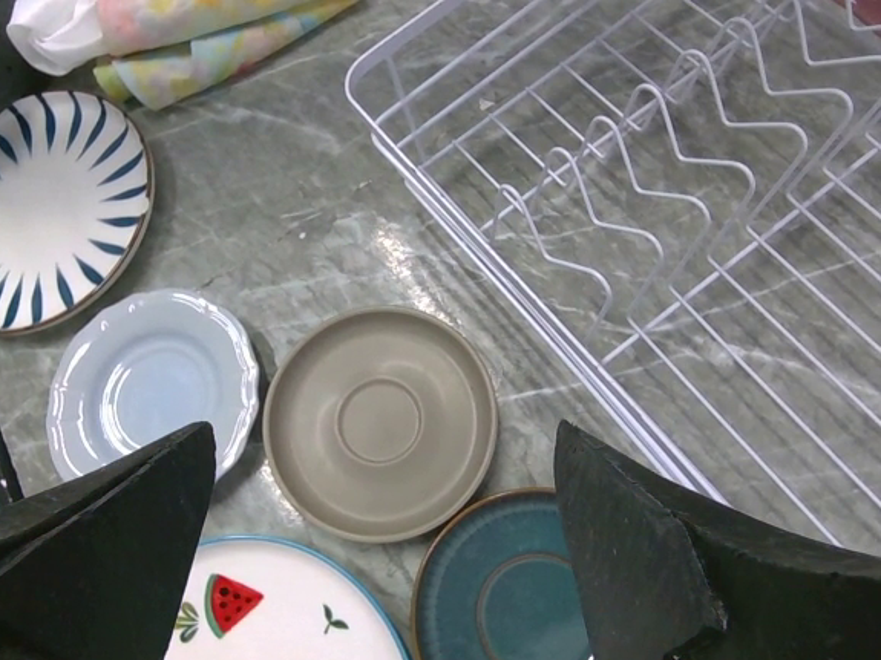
What sideways direction in this view does the striped plate at (34, 207) need to be moved for it to be in line with the gripper? Return JSON.
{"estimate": "right"}
If the gripper moves 0.1 m forward, will its fingertips undershoot the striped plate at (34, 207)? Return JSON.
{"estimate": true}
To bring the taupe plate at (382, 401) to the striped plate at (34, 207), should the robot move it toward the left or the right side of the image? Return JSON.
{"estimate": "left"}
The taupe plate at (382, 401) doesn't move. Which direction in the frame, up or down, does the striped plate at (34, 207) have to travel to reach it? Return JSON.
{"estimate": "down"}
